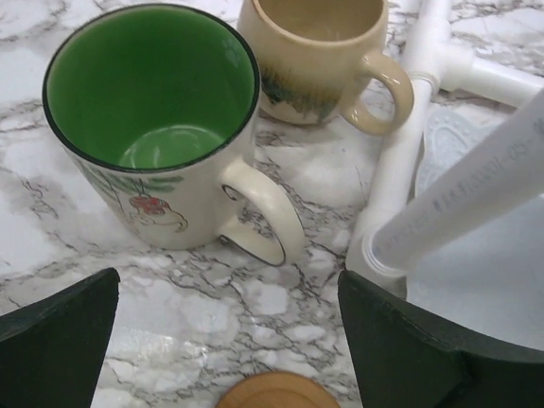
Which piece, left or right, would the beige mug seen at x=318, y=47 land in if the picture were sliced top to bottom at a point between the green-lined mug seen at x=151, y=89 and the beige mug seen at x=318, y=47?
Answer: Right.
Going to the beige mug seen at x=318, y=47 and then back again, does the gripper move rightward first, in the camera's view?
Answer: Yes.
